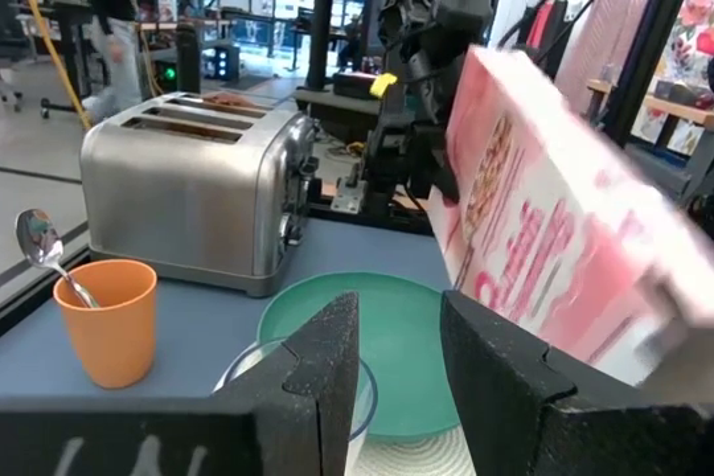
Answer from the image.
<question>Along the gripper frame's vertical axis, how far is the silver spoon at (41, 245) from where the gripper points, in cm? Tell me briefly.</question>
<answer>You'd move 6.8cm down.</answer>
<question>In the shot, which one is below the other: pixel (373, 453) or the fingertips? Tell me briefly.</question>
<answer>In the shot, pixel (373, 453) is below the fingertips.</answer>
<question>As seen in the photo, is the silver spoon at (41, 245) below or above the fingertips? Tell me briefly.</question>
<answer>The silver spoon at (41, 245) appears above the fingertips in the photo.</answer>
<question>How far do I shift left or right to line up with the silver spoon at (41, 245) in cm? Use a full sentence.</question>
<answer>In the left-right direction, the silver spoon at (41, 245) is displaced from the claw by 27.7cm to the left.</answer>
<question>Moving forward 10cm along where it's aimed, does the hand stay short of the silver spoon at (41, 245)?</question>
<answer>Yes</answer>
